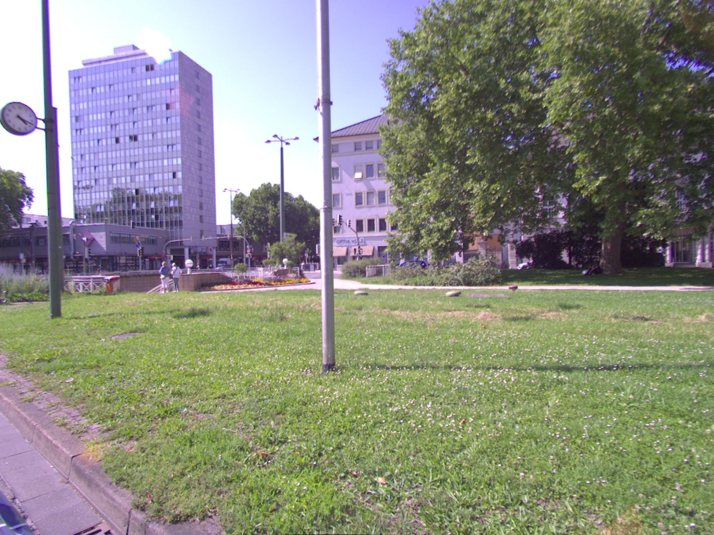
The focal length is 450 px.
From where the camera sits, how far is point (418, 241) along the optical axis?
92.6ft

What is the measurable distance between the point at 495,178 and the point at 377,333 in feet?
67.2

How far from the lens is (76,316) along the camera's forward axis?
418 inches

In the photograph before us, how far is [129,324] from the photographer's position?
896 cm

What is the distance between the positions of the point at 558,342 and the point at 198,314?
6.98m

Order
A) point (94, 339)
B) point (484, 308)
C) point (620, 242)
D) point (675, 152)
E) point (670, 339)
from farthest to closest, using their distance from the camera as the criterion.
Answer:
point (620, 242)
point (675, 152)
point (484, 308)
point (94, 339)
point (670, 339)

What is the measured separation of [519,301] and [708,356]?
22.6 feet

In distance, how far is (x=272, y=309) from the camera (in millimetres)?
9710

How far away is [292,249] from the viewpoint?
40.1 meters

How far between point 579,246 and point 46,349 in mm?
36783

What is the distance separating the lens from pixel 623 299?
40.6ft

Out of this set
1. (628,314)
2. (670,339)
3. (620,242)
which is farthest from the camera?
(620,242)

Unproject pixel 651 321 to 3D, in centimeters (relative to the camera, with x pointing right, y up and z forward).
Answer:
(496, -88, 776)

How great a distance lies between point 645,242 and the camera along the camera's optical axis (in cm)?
3474

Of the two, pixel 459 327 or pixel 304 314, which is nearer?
pixel 459 327

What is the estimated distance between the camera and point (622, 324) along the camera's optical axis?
7.16 m

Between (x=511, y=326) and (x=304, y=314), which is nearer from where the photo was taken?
(x=511, y=326)

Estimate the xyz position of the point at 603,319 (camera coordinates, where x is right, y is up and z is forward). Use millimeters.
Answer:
(4334, -895, 8078)

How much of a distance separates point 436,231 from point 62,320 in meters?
20.1

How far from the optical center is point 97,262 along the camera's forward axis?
249 ft

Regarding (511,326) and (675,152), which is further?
(675,152)

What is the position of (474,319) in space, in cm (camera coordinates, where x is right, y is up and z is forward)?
(204, -88, 785)

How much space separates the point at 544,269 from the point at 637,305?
997 inches
